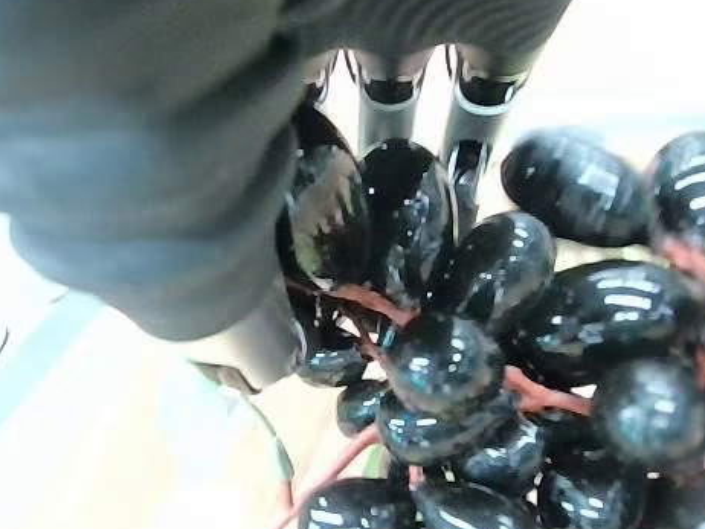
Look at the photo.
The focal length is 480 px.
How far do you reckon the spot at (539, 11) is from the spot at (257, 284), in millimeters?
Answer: 58
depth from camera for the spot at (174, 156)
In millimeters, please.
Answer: 52
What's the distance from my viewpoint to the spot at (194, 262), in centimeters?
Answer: 6.3
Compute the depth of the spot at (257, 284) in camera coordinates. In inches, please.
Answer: 3.0
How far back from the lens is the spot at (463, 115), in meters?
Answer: 0.121
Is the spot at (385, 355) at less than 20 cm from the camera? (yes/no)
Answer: Yes
